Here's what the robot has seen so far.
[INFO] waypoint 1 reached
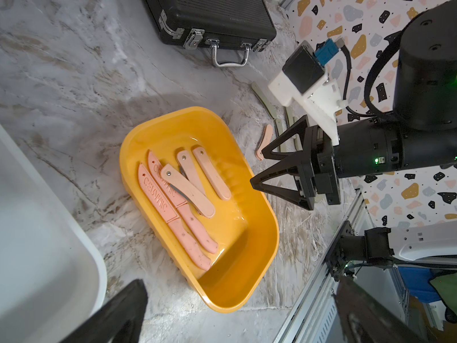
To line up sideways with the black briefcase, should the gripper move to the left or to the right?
Left

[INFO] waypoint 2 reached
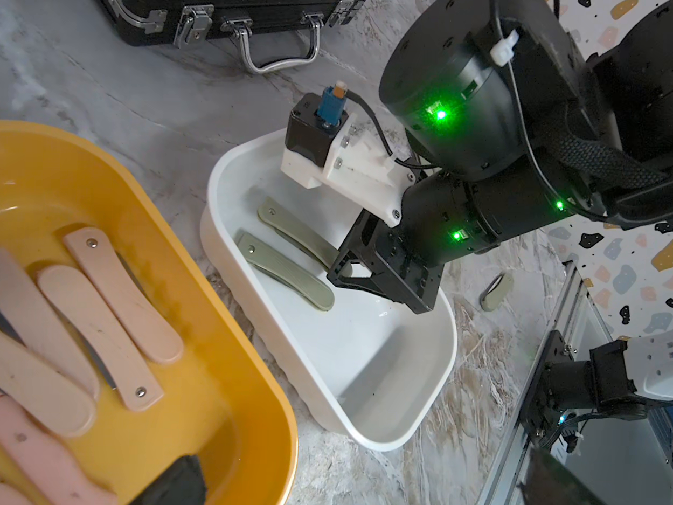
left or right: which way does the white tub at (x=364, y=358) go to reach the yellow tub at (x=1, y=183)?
Left

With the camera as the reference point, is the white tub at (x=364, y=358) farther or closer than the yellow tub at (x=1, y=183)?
Farther

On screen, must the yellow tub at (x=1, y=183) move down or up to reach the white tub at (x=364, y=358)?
Down

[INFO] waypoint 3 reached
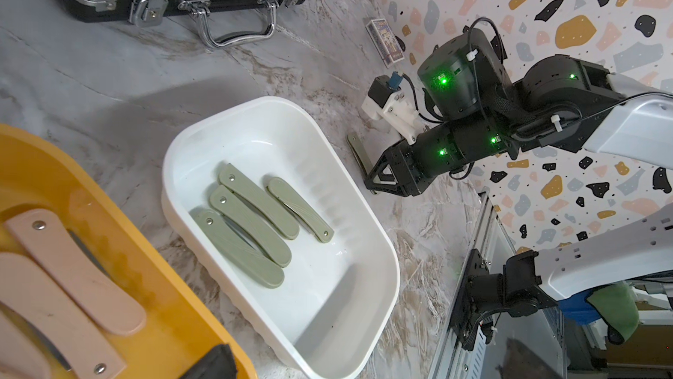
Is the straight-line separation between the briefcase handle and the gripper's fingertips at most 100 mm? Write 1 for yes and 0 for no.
0

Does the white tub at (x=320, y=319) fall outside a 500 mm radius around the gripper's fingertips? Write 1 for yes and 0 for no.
0

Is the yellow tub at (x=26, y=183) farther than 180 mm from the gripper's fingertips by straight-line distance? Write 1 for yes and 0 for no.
1

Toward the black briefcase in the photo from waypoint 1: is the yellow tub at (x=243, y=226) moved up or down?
Up

